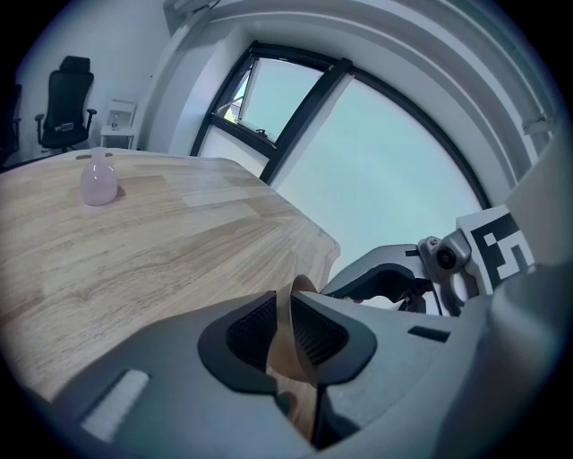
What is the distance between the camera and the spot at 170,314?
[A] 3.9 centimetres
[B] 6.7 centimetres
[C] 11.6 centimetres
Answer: C
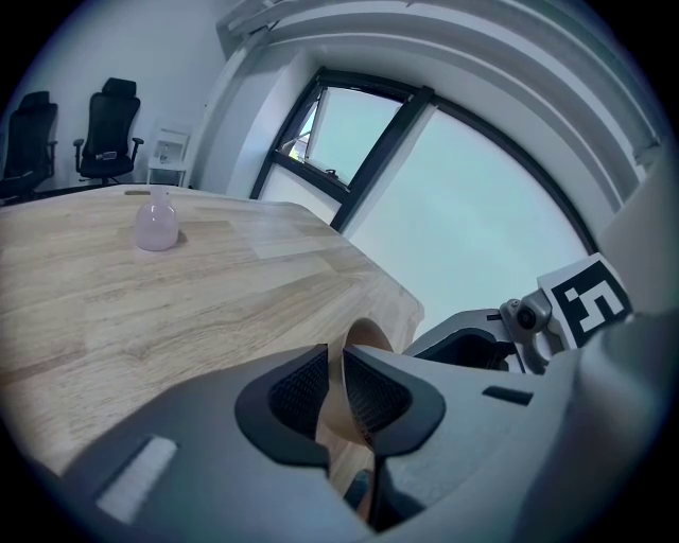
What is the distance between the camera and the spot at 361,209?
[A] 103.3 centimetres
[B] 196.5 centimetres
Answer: A
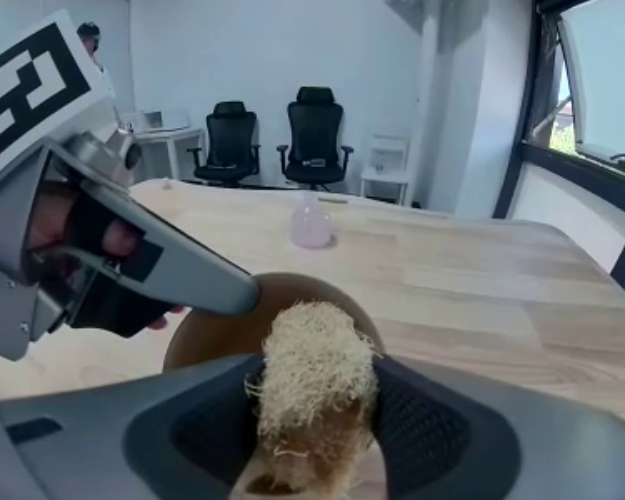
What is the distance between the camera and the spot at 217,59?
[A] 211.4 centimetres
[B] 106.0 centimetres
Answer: A
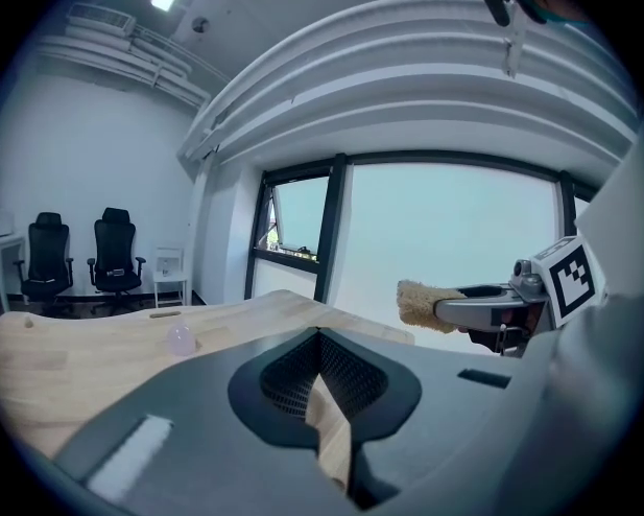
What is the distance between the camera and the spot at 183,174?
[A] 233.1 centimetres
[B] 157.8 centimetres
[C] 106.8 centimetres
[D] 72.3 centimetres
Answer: B
